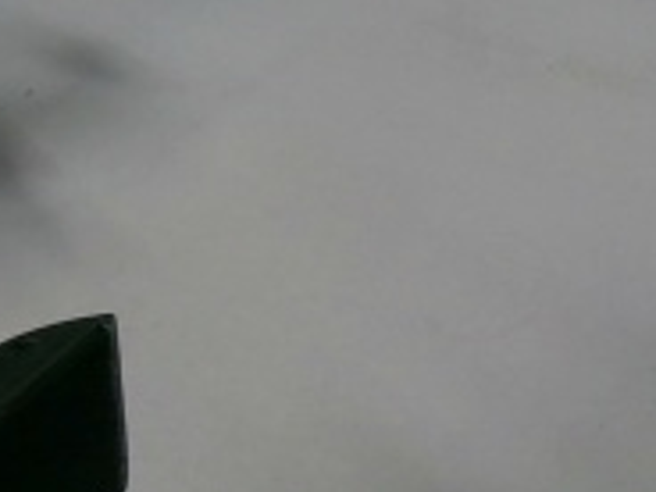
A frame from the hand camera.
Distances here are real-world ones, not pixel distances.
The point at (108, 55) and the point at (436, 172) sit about 21.9 cm from each other.
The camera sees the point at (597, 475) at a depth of 17.3 cm.
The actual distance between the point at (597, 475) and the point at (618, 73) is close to 15.0 cm.
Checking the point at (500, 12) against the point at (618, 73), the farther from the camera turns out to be the point at (500, 12).
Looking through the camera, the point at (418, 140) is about 27.7 cm away.
